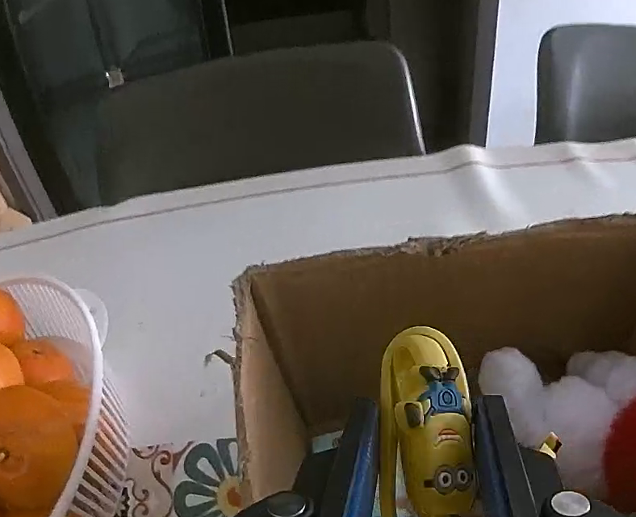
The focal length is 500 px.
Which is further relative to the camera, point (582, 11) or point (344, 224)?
point (582, 11)

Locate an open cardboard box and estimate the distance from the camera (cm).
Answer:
(473, 279), 22.6 cm

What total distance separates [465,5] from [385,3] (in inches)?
9.89

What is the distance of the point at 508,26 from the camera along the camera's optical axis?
46.64 inches

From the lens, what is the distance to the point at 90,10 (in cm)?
119.5

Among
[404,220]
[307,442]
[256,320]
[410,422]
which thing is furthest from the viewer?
[404,220]

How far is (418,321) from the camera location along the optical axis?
0.24 meters

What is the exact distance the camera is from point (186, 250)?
471 millimetres

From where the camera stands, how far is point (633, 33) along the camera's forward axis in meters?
0.53

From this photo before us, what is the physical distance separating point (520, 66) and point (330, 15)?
6.165 feet

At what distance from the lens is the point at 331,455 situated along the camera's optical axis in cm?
9.8

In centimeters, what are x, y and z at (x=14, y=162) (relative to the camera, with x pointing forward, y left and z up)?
(140.3, 102.0, 31.9)

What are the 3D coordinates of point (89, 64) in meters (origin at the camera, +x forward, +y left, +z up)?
(1.310, 0.713, 0.577)

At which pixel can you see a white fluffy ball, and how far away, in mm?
[560,393], 230 mm

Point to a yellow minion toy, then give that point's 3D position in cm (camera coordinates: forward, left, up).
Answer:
(436, 440), at (10.0, -2.5, -3.9)

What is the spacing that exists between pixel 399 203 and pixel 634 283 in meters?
0.26

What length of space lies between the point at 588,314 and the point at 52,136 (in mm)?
1665

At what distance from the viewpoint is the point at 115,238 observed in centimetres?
50.2

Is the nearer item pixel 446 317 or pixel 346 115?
pixel 446 317

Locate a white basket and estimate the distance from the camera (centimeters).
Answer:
[73,492], 23.4 centimeters

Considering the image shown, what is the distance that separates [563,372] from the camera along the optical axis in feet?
0.95
